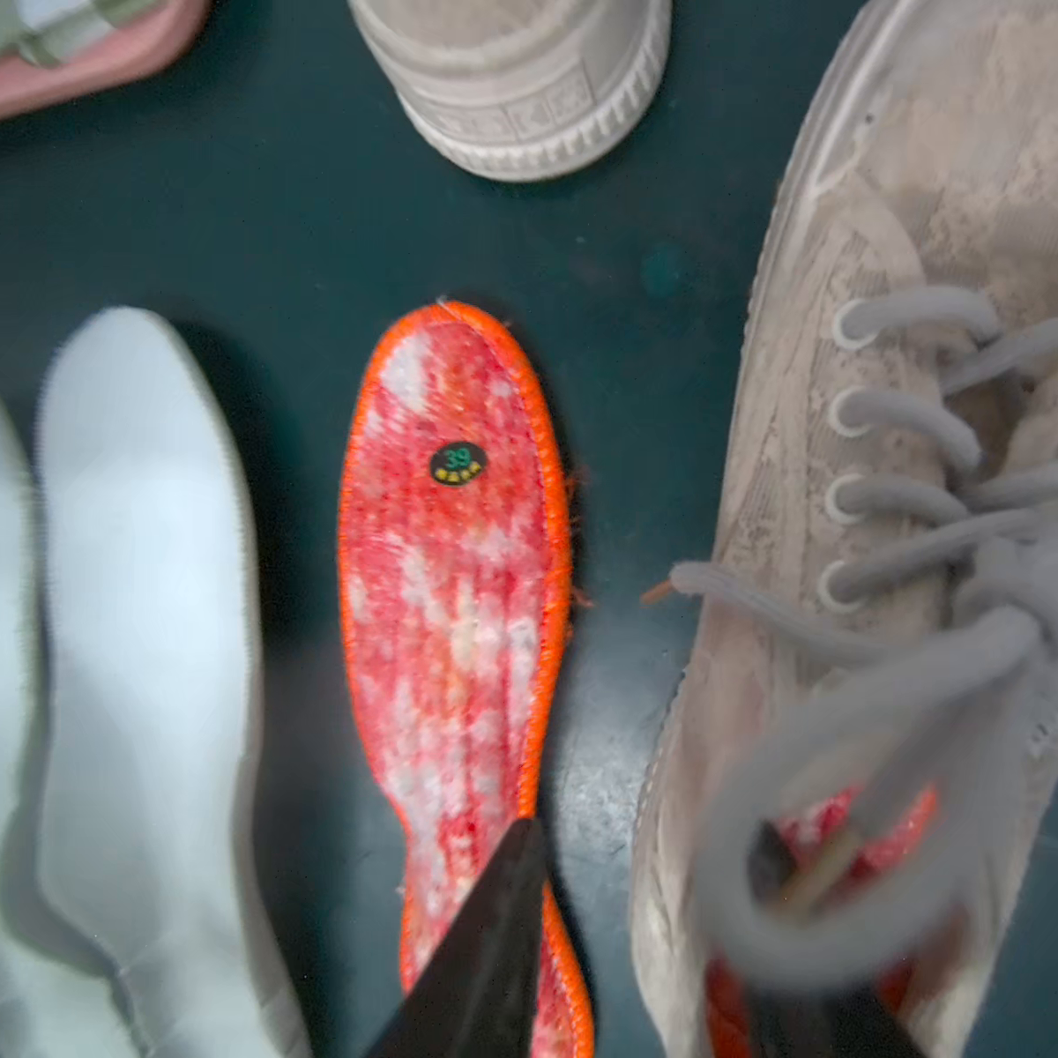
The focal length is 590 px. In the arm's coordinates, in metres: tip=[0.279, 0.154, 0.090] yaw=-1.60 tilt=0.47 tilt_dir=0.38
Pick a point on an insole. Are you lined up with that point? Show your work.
Insole: at (455, 516)
Spot straight below the gripper: (676, 696)
Error right in the image ≈ -0.063 m
Error up in the image ≈ 0.049 m
Image right, in the arm's axes = (cos(yaw), sin(yaw)) = (cos(-1.60), sin(-1.60)) = (-0.029, -1.000)
Image up, in the arm's axes = (-sin(yaw), cos(yaw)) = (1.000, -0.029)
Move = error right × image right + error up × image up = -0.063 × (-0.029, -1.000) + 0.049 × (1.000, -0.029) = (0.051, 0.062) m
Goal = tip + move = (0.279, 0.154) + (0.051, 0.062) = (0.330, 0.216) m
Length of the move = √(0.051² + 0.062²) = 0.080 m
Lined up (within 0.02 m)? 0.080 ≥ 0.02, so no
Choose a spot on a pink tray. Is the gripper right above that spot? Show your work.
Pink tray: at (14, 85)
Spot straight below the gripper: (676, 696)
Error right in the image ≈ -0.213 m
Error up in the image ≈ 0.176 m
Image right, in the arm's axes = (cos(yaw), sin(yaw)) = (cos(-1.60), sin(-1.60)) = (-0.029, -1.000)
Image up, in the arm's axes = (-sin(yaw), cos(yaw)) = (1.000, -0.029)
Move = error right × image right + error up × image up = -0.213 × (-0.029, -1.000) + 0.176 × (1.000, -0.029) = (0.182, 0.208) m
Goal = tip + move = (0.279, 0.154) + (0.182, 0.208) = (0.461, 0.362) m
Length of the move = √(0.182² + 0.208²) = 0.276 m
Lined up (within 0.02 m)? 0.276 ≥ 0.02, so no
